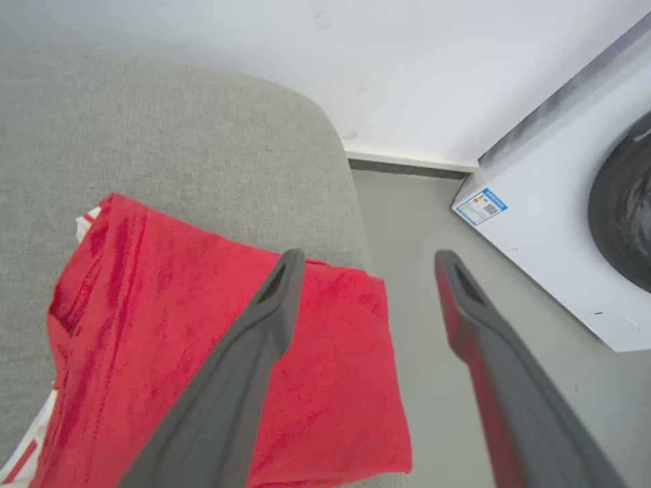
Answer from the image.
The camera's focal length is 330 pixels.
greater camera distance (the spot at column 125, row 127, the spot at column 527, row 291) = spot at column 527, row 291
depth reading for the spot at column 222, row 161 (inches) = 11
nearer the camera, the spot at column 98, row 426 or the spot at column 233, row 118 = spot at column 98, row 426
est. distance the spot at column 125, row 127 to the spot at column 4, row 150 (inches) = 3
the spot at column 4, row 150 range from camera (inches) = 9
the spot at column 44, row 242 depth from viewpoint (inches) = 8
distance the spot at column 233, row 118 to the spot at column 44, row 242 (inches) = 7
